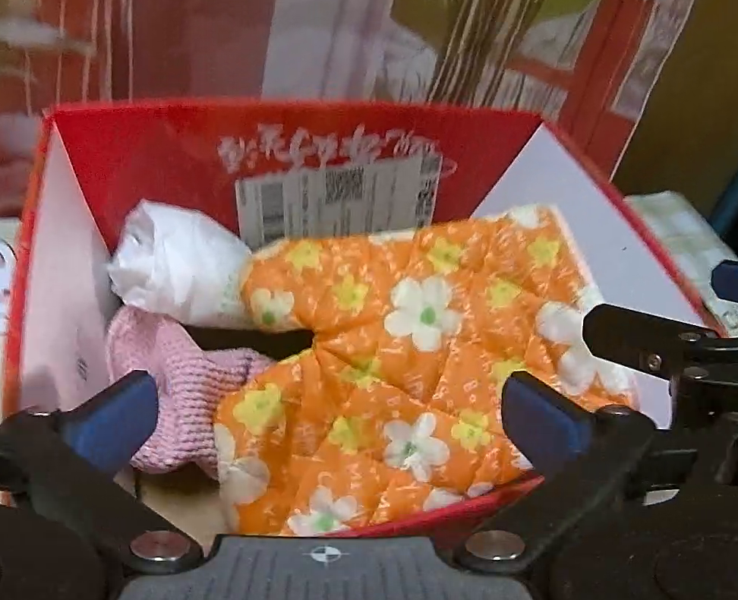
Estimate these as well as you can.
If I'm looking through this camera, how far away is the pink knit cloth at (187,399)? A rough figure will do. 235 millimeters
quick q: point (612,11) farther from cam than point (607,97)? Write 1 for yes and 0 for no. 0
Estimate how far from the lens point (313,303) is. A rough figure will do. 253 millimeters
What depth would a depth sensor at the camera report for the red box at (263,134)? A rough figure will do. 288 millimeters
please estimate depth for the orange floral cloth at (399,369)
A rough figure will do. 250 millimeters
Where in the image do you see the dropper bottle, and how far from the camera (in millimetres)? This photo doesn't show any dropper bottle.
